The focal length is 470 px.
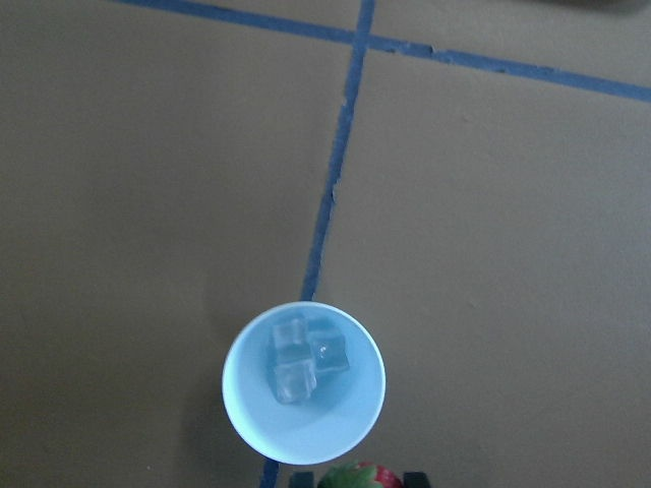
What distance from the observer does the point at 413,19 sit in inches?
12.54

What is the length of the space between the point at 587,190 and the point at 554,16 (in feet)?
0.396

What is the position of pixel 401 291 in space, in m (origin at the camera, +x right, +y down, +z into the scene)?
(0.049, 0.029, 0.309)

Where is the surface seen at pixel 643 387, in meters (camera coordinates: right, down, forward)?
(0.208, 0.093, 0.309)

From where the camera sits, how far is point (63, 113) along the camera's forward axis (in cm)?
31.1

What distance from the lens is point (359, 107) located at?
0.315m

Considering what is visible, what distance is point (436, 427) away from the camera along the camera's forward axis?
0.305m

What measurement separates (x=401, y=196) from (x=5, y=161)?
0.261 metres

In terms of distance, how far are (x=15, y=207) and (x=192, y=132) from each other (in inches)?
4.93

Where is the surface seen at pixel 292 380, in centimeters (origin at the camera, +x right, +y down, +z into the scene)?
(-2.1, 8.2, 29.0)

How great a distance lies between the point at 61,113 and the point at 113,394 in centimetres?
18.7

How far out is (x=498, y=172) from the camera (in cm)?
31.4

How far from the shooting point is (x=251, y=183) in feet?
1.021

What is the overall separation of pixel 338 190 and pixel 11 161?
0.215m

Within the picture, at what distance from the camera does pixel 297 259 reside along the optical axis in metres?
0.309

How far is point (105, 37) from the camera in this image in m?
0.314

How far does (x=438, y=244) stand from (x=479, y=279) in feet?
0.115

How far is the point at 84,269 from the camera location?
0.307 m
